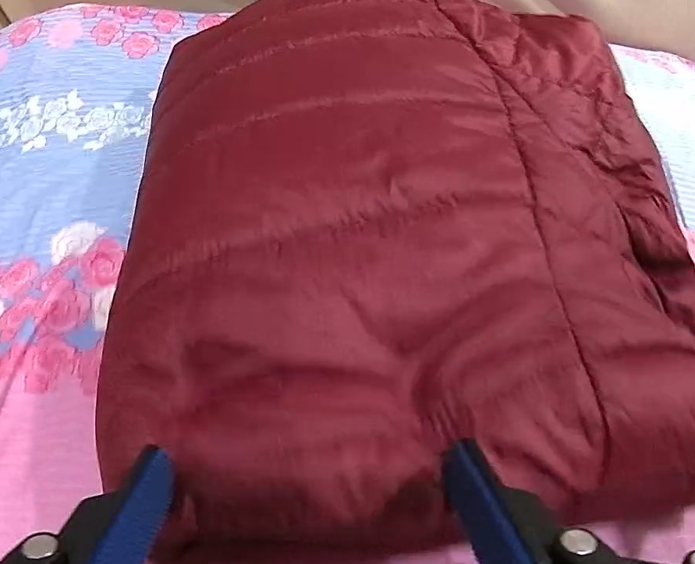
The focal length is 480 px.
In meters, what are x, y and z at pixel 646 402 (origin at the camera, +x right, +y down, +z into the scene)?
(0.084, 0.031, 0.112)

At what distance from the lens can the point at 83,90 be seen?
0.358m

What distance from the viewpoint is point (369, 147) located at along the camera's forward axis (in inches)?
6.41

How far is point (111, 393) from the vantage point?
12.4 cm

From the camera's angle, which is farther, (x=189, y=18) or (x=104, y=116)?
(x=189, y=18)

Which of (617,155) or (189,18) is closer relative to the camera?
(617,155)

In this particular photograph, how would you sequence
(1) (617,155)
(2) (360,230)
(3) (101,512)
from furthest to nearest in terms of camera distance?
(1) (617,155) → (2) (360,230) → (3) (101,512)

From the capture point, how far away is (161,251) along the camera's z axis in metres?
0.156

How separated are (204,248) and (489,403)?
98 mm

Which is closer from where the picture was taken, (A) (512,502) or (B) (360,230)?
(A) (512,502)

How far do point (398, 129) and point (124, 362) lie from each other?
122mm

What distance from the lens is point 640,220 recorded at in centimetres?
16.2

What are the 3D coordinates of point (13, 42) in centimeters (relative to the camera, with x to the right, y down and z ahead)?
(-32.7, -25.7, 35.6)

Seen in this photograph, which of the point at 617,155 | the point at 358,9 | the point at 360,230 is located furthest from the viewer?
the point at 358,9

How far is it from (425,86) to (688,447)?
0.525 ft

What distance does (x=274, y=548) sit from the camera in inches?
5.66

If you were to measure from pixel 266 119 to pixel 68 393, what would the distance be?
5.90 inches

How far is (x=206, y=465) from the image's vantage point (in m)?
0.109

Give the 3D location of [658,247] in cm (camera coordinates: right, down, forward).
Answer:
(12.0, -1.7, 15.7)

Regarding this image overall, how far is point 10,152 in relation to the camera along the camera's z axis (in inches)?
12.43

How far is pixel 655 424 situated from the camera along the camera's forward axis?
110 millimetres

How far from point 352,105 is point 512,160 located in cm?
6.3

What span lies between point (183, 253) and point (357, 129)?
76 millimetres
